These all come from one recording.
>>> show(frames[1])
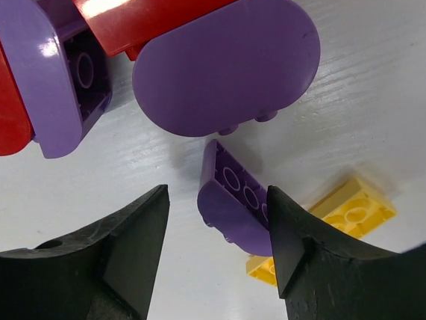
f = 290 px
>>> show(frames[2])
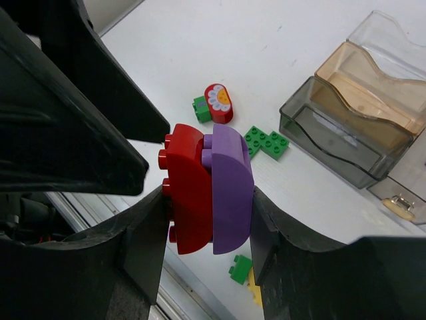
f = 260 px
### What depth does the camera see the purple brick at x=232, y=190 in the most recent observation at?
approx. 11.9 cm

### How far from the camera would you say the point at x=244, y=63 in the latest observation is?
approx. 48.7 cm

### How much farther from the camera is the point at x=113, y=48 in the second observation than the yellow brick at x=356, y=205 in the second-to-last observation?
38.9 cm

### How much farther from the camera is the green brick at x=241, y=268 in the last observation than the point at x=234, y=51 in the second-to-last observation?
24.2 cm

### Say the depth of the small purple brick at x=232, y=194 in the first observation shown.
approx. 13.8 cm

